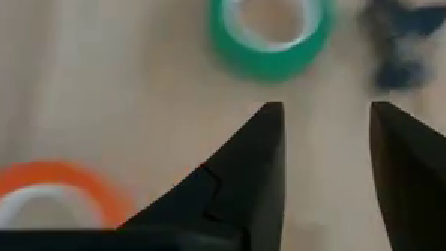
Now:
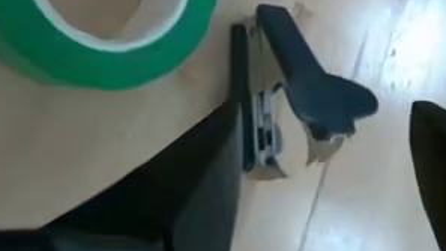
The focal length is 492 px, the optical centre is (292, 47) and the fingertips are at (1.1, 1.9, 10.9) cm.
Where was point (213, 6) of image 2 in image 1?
[332, 6]
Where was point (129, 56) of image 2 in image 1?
[297, 46]
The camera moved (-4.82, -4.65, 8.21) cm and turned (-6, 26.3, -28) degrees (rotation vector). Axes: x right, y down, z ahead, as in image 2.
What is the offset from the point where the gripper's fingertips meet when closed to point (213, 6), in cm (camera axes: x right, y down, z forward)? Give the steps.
In image 1: (332, 6)
Lens distortion: small
Corrected for the turn = (332, 6) rotated by (6, -26.3, 28) degrees = (135, -82)
Parallax in y = -82 - 6 = -88 px
Pixels from centre = -82 - 47 = -129 px
Depth = (focal length · move down - pixels from centre · move ahead) / parallax = (492 · (-4.65) - (-129) · 8.21) / (-88) = (-2287.8 - (-1059.09)) / (-88) = -1228.71 / (-88) = 14.0 cm
Right of the camera = (x - centre x) · depth / focal length = (213 - 292) · 14.0 / 492 = -2.2 cm
Down from the camera = (y - centre y) · depth / focal length = (6 - 47) · 14.0 / 492 = -1.2 cm
From the fingertips = (right, down, depth) - fingertips = (-2.2, -1.2, 14.0) - (1.1, 1.9, 10.9) = (-3.3, -3.1, 3.1) cm
Between the fingers? no
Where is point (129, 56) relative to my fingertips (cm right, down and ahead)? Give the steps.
In image 1: (297, 46)
Lens distortion: small
Corrected for the turn = (297, 46) rotated by (6, -26.3, 28) degrees = (78, -64)
Parallax in y = -64 - 56 = -120 px
Pixels from centre = -64 - 47 = -111 px
Depth = (focal length · move down - pixels from centre · move ahead) / parallax = (492 · (-4.65) - (-111) · 8.21) / (-120) = (-2287.8 - (-911.31)) / (-120) = -1376.49 / (-120) = 11.5 cm
Right of the camera = (x - centre x) · depth / focal length = (129 - 292) · 11.5 / 492 = -3.8 cm
Down from the camera = (y - centre y) · depth / focal length = (56 - 47) · 11.5 / 492 = 0.2 cm
From the fingertips = (right, down, depth) - fingertips = (-3.8, 0.2, 11.5) - (1.1, 1.9, 10.9) = (-4.9, -1.7, 0.6) cm
Between the fingers? maybe
